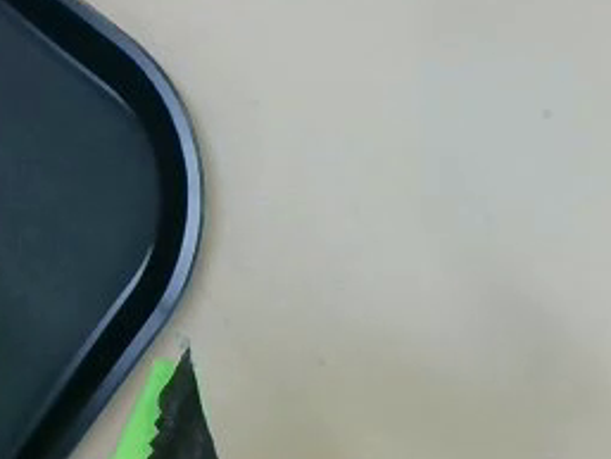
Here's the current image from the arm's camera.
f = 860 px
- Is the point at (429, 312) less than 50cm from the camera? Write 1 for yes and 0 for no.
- 1
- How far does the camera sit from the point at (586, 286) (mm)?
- 251mm
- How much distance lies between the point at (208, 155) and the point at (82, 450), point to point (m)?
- 0.096m
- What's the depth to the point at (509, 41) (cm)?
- 25.5cm
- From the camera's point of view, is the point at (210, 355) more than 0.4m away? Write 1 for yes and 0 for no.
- 0
